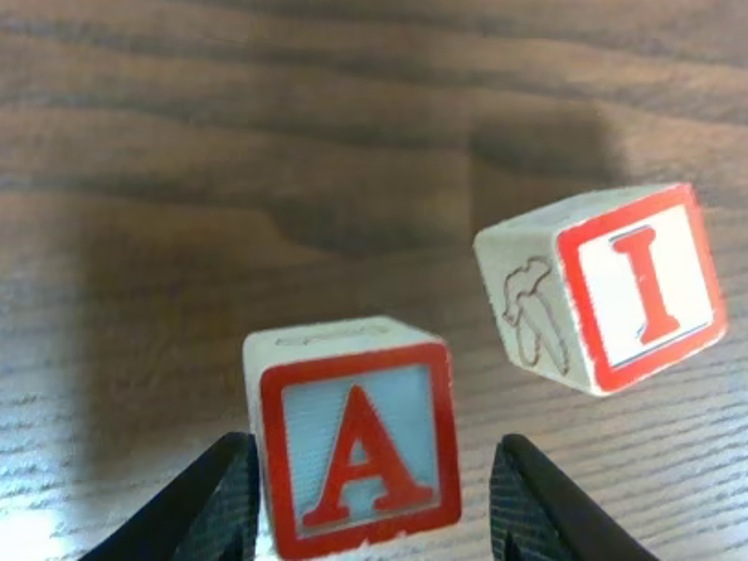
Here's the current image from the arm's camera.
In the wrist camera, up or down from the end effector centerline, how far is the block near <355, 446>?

Up 1.1 cm

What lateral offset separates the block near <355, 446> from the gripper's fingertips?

Left 0.1 cm

